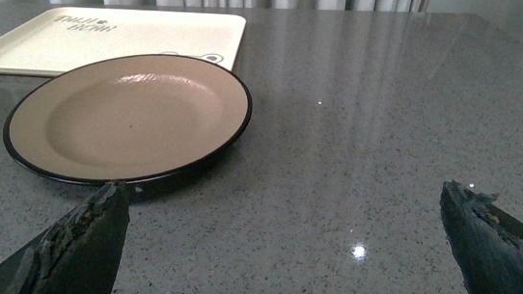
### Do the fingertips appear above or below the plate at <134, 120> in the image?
below

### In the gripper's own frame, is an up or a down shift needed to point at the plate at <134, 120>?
down

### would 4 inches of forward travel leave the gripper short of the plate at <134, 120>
yes

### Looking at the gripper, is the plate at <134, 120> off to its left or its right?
left

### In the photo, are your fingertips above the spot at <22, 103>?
no

